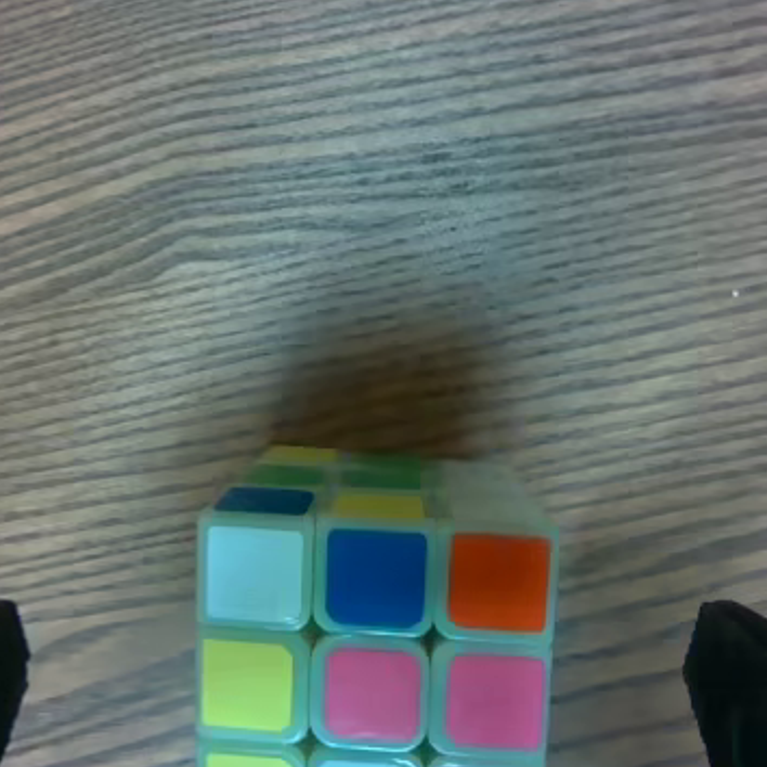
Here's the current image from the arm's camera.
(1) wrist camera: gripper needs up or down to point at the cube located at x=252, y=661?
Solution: down
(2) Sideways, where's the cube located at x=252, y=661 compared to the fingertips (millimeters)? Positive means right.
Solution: -14
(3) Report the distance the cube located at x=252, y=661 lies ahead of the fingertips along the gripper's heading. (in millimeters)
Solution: 11
